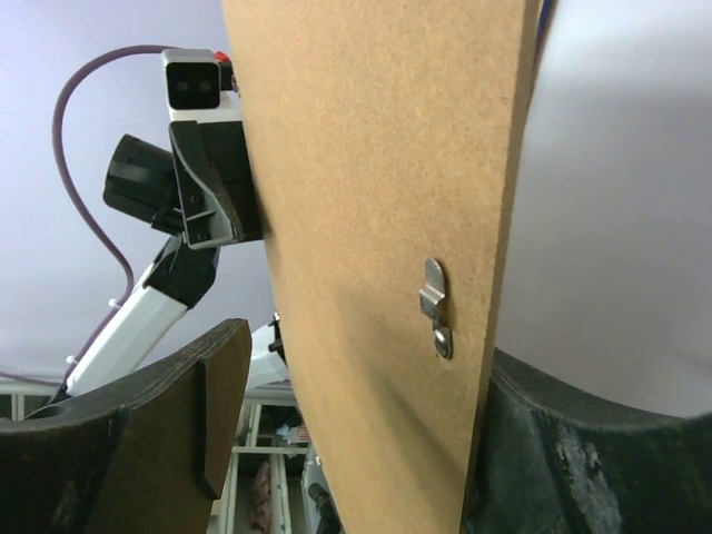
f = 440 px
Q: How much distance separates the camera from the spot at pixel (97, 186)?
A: The depth is 70.7 centimetres.
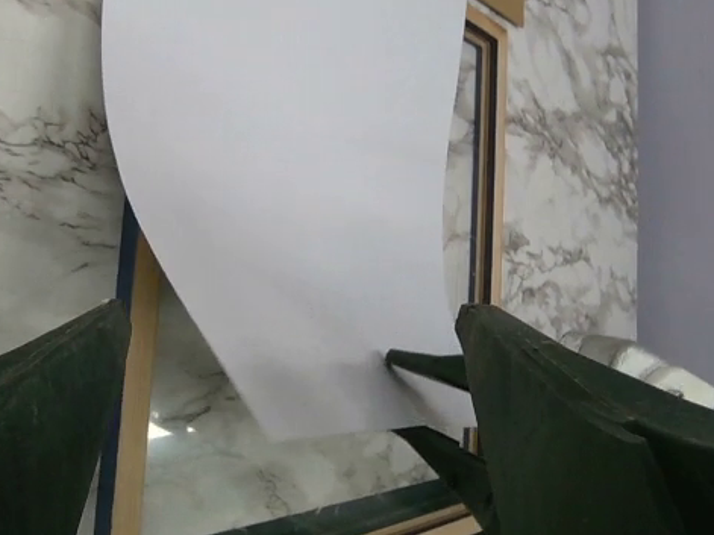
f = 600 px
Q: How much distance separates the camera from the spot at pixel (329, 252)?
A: The depth is 37.0 centimetres.
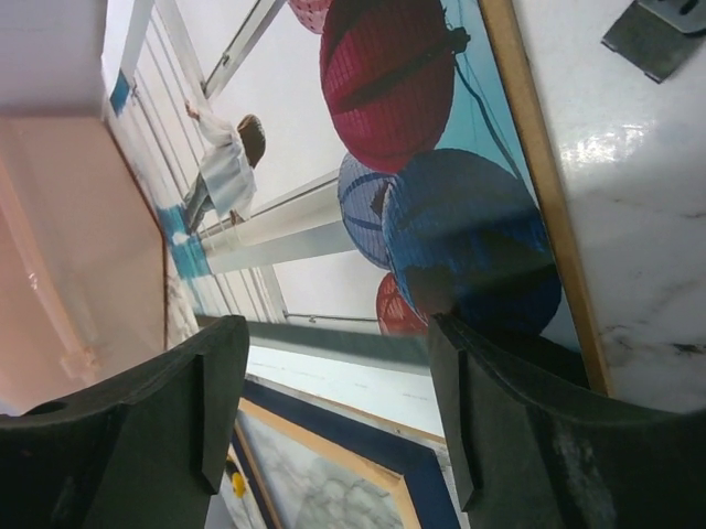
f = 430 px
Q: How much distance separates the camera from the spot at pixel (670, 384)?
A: The depth is 10.0 centimetres.
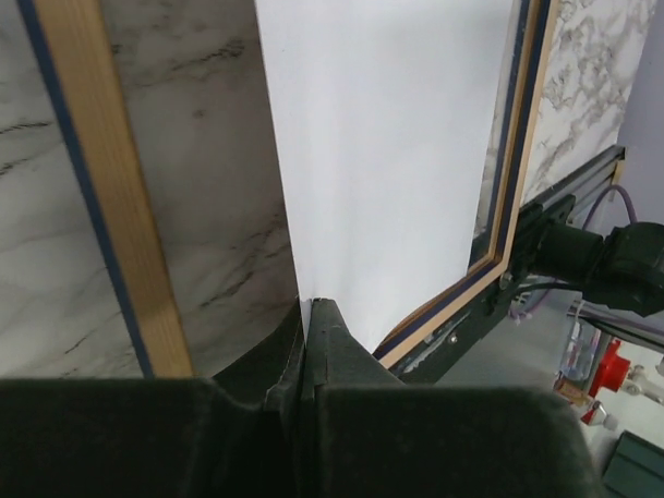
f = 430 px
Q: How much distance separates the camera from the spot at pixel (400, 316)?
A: The depth is 32.4 centimetres.
